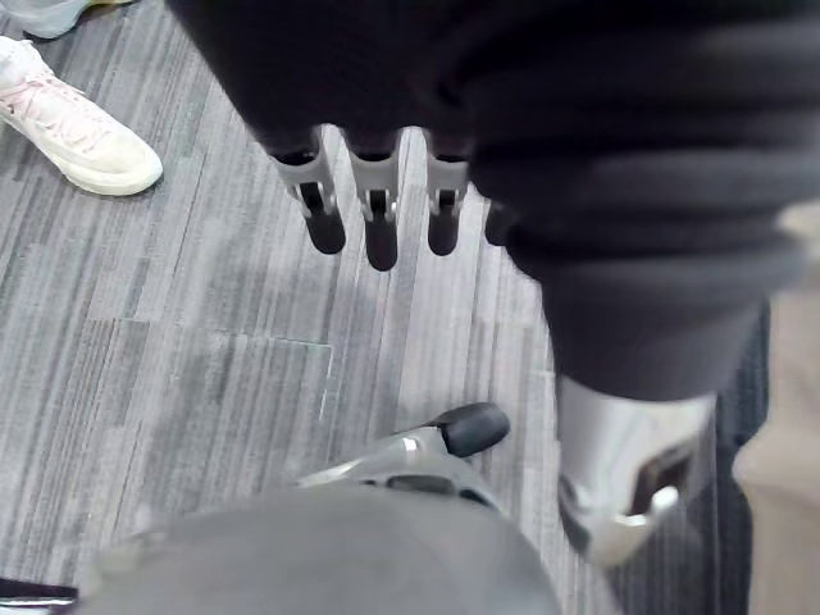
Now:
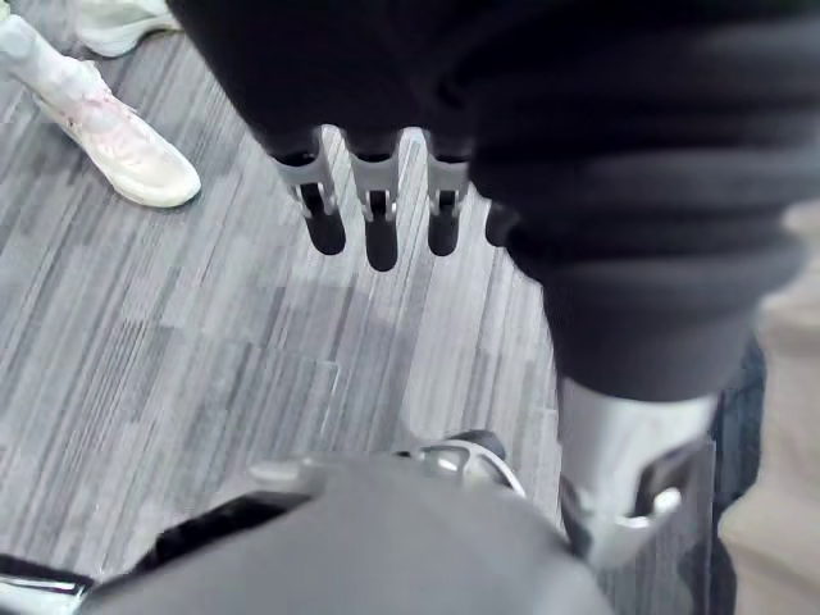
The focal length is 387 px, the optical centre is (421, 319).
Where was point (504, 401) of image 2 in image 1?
[504, 368]
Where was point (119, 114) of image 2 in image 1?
[65, 97]
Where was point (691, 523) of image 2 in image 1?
[697, 469]
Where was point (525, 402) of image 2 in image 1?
[526, 367]
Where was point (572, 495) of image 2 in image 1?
on the gripper
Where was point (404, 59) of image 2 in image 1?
on the gripper
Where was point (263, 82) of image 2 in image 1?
on the gripper
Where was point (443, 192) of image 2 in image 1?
on the gripper
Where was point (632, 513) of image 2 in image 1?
on the gripper
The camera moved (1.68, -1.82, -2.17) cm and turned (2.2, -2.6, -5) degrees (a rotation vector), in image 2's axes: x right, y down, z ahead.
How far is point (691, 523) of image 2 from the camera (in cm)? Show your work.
Same point in image 1: (697, 469)
Lens distortion: small
Corrected for the turn = (697, 469) rotated by (-2.2, 2.6, 5) degrees = (714, 518)
Parallax in x = 714 - 691 = 23 px
Pixels from centre = 714 - 421 = 293 px
Depth = (focal length × move right - pixels from centre × move ahead) / parallax = (387 × 1.68 - 293 × (-2.17)) / 23 = (650.16 - (-635.81)) / 23 = 1285.97 / 23 = 55.9 cm
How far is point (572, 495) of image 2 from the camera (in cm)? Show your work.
Same point in image 1: it moves with the camera, so can't triangulate
Estimated depth ≈ 8.3 cm
